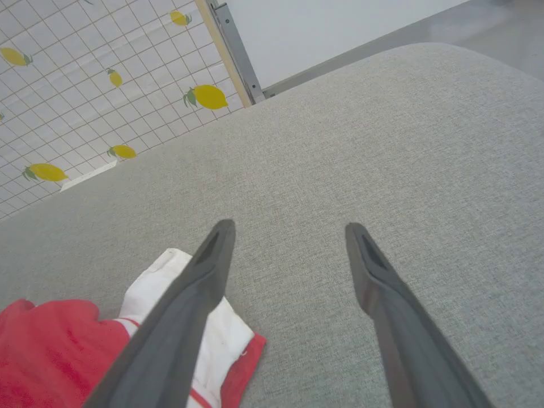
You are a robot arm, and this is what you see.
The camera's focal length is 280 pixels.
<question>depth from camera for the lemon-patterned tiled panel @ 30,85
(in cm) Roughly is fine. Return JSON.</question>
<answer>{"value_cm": 74}</answer>
